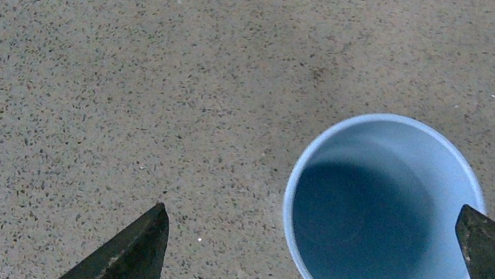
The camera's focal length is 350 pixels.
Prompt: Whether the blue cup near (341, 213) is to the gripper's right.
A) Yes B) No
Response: A

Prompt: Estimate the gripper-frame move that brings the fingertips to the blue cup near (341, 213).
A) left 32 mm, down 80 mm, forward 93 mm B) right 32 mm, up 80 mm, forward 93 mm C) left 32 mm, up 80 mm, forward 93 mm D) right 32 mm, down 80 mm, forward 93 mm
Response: D

